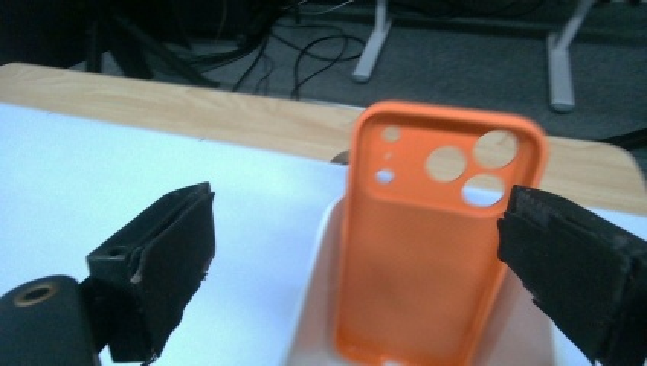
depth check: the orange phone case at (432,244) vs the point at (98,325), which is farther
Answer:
orange phone case at (432,244)
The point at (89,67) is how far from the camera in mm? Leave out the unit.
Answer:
1259
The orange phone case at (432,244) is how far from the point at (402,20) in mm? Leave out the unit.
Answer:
1718
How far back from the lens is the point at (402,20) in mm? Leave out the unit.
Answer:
1629
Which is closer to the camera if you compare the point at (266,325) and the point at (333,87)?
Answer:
point at (266,325)
